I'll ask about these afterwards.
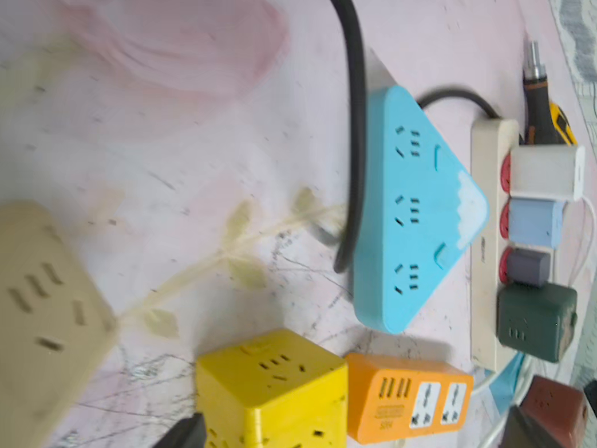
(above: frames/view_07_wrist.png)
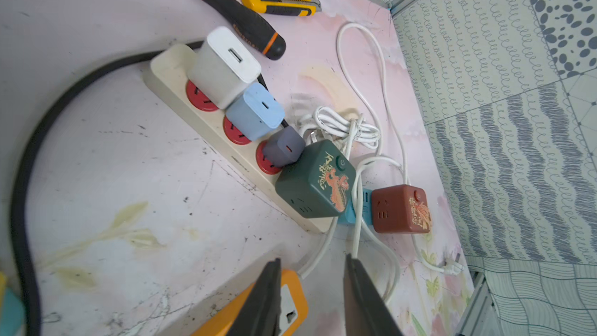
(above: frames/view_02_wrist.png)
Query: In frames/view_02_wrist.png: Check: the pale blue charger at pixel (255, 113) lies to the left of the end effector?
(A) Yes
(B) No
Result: A
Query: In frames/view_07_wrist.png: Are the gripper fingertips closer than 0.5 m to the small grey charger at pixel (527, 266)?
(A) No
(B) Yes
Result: B
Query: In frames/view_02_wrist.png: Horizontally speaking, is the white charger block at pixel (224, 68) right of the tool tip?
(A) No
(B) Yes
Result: A
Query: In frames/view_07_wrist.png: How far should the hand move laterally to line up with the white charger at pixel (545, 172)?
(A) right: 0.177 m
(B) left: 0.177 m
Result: A
